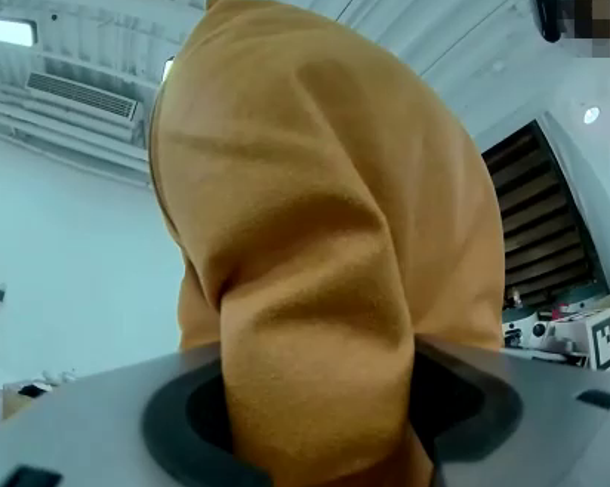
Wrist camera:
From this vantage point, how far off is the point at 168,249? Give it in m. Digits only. 1.99
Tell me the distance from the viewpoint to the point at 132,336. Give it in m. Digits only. 1.58
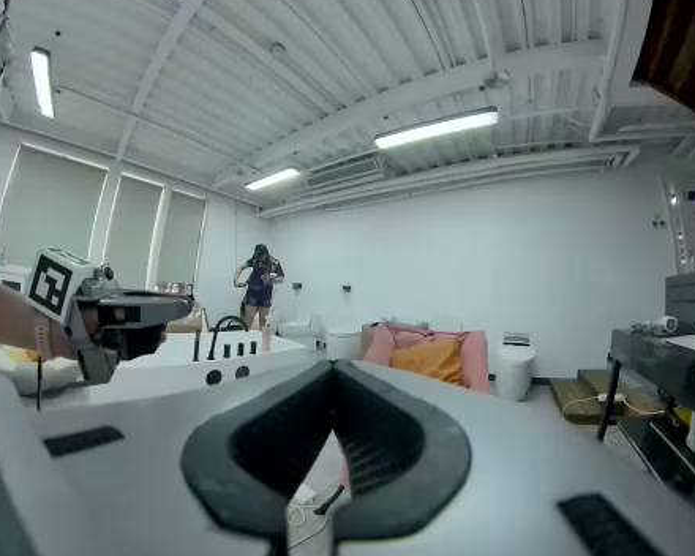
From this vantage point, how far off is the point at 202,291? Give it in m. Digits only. 3.99
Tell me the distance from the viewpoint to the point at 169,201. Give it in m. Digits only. 3.44
